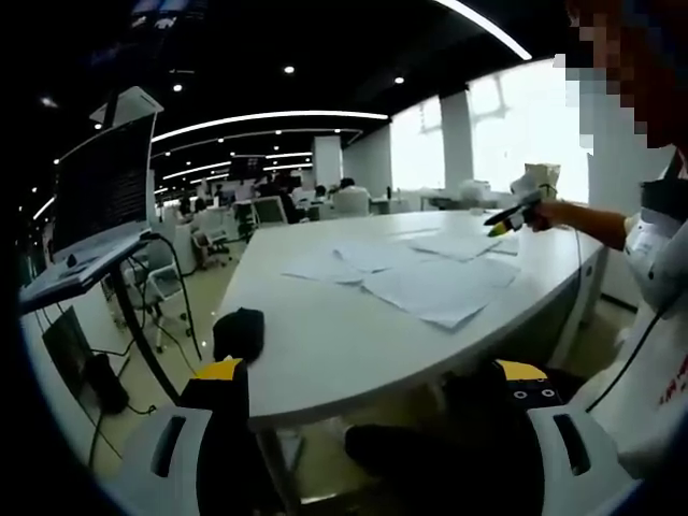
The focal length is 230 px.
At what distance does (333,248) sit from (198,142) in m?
5.632

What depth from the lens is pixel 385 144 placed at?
5014mm

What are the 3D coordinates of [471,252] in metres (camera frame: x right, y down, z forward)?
(0.271, -0.018, 0.539)

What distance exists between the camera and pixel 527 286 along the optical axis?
328 millimetres

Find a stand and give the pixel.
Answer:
(134, 327)

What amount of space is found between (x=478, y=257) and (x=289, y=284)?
16.84 inches

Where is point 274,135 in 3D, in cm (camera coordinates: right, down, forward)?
(-242.7, -327.5, 505.3)

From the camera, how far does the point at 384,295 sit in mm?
344

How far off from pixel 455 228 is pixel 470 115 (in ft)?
9.569

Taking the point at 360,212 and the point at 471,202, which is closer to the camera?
the point at 471,202

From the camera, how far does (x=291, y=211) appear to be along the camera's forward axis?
7.445 feet

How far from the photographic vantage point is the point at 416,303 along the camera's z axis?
0.313m

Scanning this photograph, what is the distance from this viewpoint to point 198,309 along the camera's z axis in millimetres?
1816

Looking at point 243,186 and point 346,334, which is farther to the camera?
point 243,186

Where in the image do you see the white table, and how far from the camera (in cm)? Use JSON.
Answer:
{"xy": [323, 344], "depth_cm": 23.4}

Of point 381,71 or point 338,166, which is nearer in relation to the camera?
point 381,71

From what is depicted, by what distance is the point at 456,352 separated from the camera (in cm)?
20.8

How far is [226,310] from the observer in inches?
11.89

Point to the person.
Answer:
(656, 323)

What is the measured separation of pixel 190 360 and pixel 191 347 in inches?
6.08
